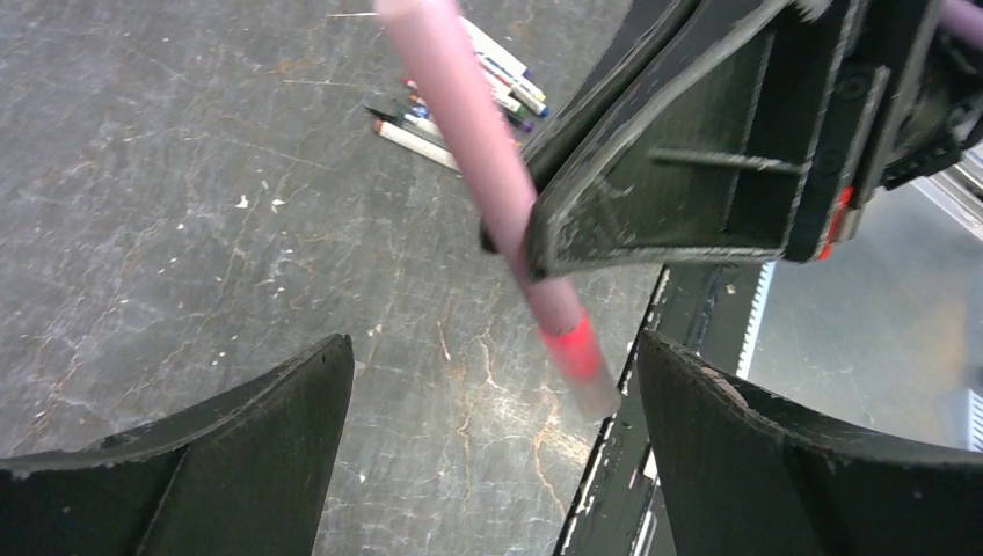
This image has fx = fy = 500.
How far do the arm's fingertips sit from the pink pen at 489,170? Answer in meters. ~0.071 m.
